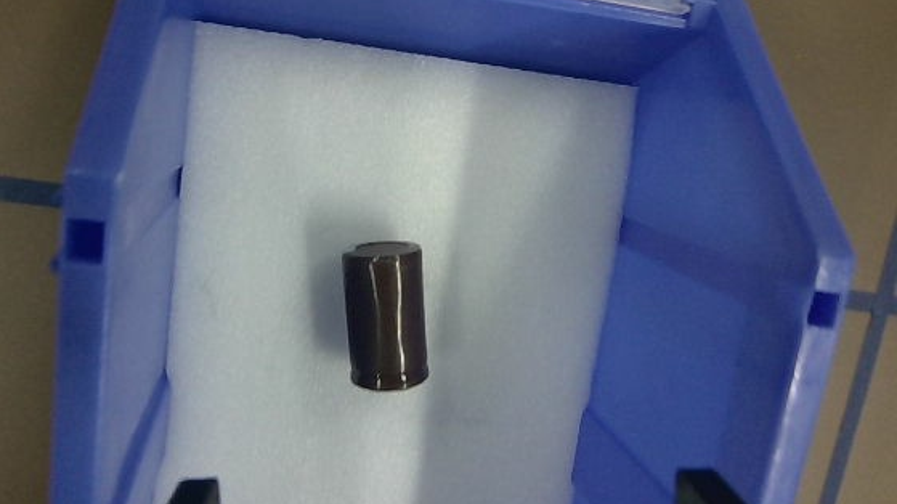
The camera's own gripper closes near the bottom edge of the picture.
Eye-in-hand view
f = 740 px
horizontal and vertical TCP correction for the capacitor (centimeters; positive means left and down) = 1.4, -1.2
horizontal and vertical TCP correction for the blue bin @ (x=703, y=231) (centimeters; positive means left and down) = -9.8, -4.4
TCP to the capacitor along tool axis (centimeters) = 11.6
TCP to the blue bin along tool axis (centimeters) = 10.3
